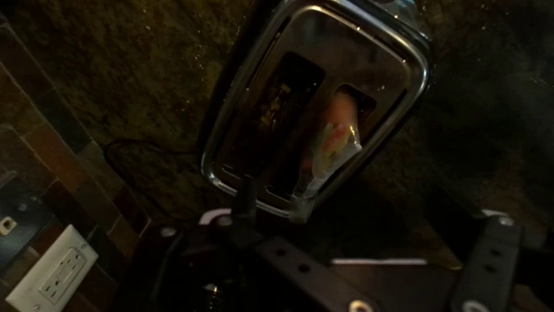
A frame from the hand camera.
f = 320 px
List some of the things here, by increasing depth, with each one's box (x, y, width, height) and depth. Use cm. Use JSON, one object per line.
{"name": "silver toaster", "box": [198, 0, 233, 218], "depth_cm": 24.1}
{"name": "clear plastic bag", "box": [290, 89, 72, 134], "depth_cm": 25.3}
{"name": "black wall plate", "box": [0, 172, 53, 104], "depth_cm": 40.7}
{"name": "white electrical outlet", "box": [6, 225, 92, 87], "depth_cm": 42.4}

